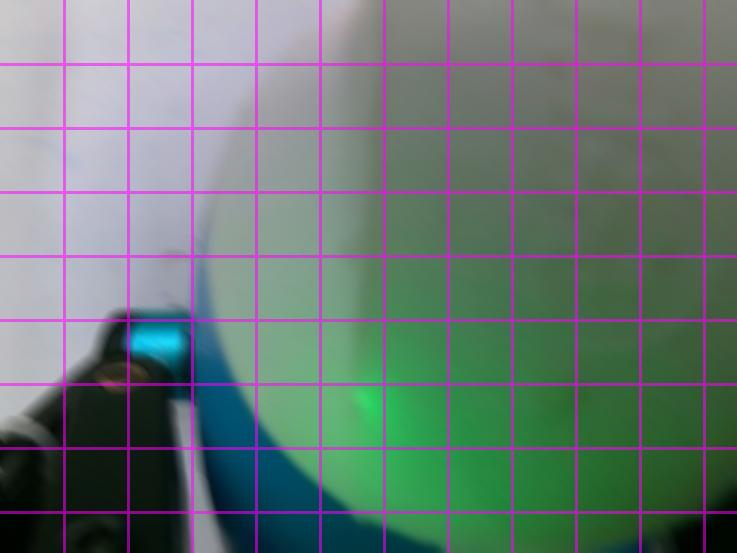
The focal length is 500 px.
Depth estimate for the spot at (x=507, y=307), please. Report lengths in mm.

62 mm

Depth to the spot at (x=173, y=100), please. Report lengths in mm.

314 mm

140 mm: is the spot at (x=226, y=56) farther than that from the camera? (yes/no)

Yes

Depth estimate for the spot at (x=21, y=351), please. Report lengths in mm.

271 mm

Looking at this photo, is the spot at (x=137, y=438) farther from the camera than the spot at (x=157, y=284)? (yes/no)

No

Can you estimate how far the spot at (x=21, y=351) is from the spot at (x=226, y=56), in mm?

220 mm

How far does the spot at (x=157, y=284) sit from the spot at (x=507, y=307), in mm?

262 mm

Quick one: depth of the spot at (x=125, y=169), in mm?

301 mm

